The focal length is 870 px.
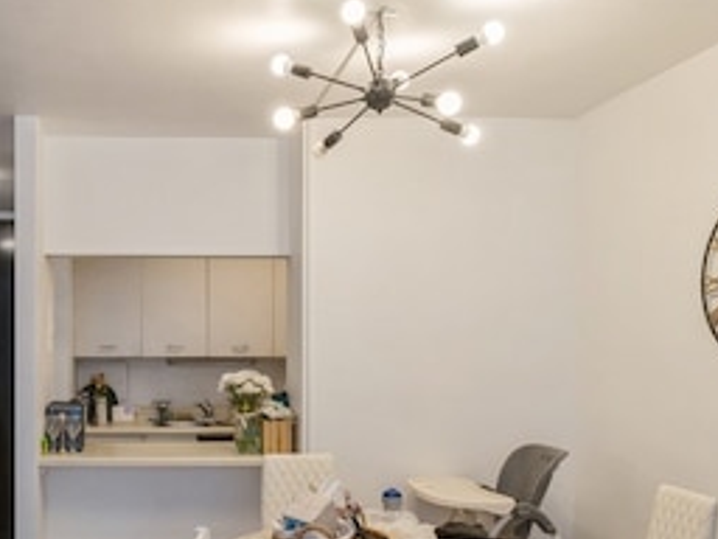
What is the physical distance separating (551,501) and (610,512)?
0.34 m

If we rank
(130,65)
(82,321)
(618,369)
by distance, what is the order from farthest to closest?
(82,321)
(618,369)
(130,65)

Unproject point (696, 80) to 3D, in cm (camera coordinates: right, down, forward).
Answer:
(128, -71, 397)

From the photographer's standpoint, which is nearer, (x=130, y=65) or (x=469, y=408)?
(x=130, y=65)

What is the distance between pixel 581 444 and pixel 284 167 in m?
2.09

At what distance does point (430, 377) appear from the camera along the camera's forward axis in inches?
181

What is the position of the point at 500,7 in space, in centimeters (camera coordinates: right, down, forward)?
(45, -87, 333)

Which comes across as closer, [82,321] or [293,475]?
[293,475]

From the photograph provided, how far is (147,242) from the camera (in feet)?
15.2

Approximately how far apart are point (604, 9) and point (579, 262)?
5.34 feet

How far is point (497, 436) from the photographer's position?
4624 millimetres

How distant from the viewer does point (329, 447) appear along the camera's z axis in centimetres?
443

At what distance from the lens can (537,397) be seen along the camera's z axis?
469cm

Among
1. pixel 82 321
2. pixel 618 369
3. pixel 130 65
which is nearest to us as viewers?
pixel 130 65

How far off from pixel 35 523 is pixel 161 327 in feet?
7.38

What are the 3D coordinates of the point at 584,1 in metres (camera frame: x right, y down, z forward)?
(0.72, -0.87, 3.34)

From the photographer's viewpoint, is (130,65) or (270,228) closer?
(130,65)

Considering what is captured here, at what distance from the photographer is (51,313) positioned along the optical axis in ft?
16.2

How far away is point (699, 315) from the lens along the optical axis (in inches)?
151

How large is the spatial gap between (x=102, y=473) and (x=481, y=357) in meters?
2.07

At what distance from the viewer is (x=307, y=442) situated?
14.4 feet

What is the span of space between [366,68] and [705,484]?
2.14 metres

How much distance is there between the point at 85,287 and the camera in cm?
606
